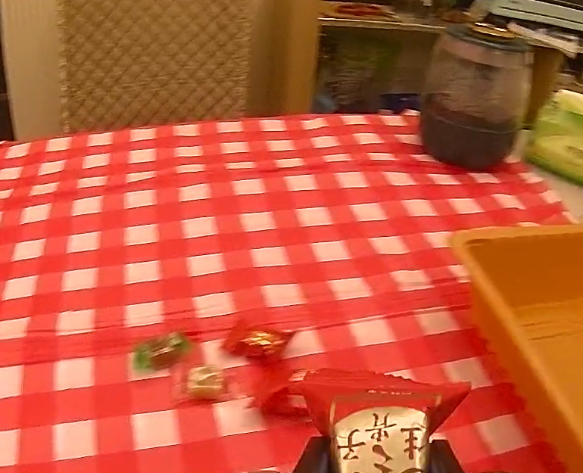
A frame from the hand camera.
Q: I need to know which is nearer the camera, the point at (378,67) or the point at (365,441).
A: The point at (365,441).
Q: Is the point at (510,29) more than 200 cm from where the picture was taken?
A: No.
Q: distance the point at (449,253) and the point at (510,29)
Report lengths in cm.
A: 90.8 cm.
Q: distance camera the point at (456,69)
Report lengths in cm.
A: 59.8 cm.
